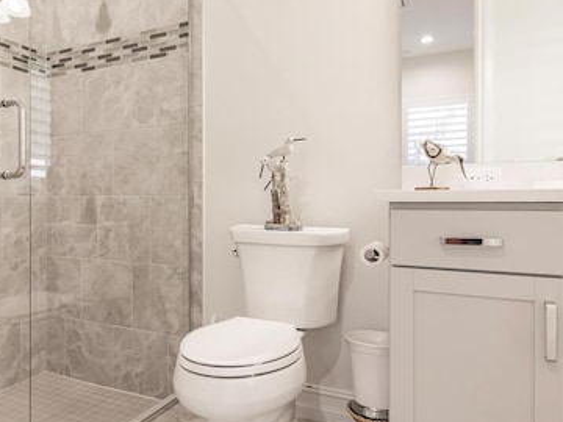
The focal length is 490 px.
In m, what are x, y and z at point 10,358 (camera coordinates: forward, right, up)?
(1.83, -1.09, -0.59)

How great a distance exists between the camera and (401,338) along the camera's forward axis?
1295 mm

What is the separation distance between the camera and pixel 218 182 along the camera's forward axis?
2139 mm

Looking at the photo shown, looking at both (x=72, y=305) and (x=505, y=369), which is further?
(x=72, y=305)

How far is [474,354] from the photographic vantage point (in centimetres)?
123

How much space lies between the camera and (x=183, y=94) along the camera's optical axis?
7.04 feet

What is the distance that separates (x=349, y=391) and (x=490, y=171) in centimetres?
97

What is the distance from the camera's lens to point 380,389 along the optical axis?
1.66 m

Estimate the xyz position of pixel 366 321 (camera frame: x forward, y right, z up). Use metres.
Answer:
(1.92, 0.31, -0.42)

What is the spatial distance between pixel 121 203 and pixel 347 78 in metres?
1.04

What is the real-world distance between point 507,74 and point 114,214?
1.53 metres

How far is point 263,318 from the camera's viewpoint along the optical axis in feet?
5.77

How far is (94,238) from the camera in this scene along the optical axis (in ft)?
6.26

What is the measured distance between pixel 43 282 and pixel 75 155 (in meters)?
0.51

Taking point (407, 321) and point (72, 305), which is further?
point (72, 305)

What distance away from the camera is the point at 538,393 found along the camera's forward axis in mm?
1178

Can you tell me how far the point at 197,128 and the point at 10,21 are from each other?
3.06ft

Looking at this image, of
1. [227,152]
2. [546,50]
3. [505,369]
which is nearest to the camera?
[505,369]

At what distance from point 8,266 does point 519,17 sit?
215 cm

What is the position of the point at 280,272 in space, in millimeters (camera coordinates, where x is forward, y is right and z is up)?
(1743, -11, -218)

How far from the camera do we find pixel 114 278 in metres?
1.95

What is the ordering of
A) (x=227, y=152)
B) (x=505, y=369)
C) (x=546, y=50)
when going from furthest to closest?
1. (x=227, y=152)
2. (x=546, y=50)
3. (x=505, y=369)

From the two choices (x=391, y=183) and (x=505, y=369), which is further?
(x=391, y=183)
